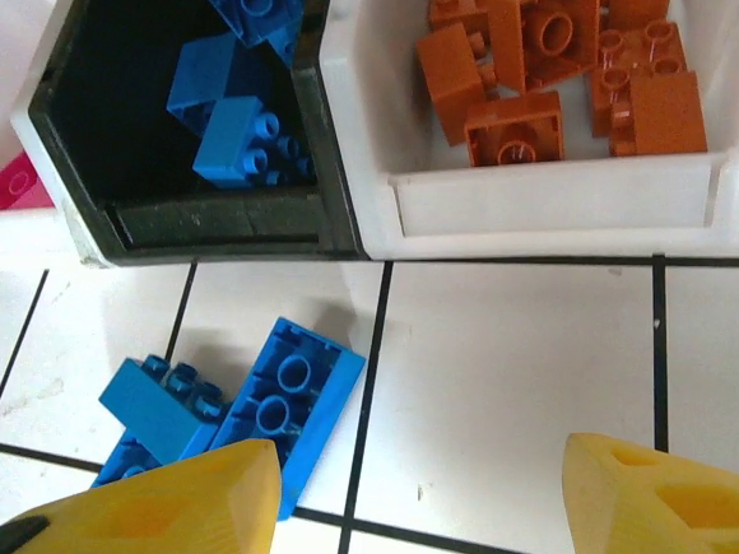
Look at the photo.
> Coming at the loose blue bricks at (236, 414) from the side opposite the gripper: is that from the right or left in the image?
A: left B: right
A
> Would you be wrong to say the black tray at (191, 223) is in neither the centre nor the left of the picture?
A: no B: yes
B
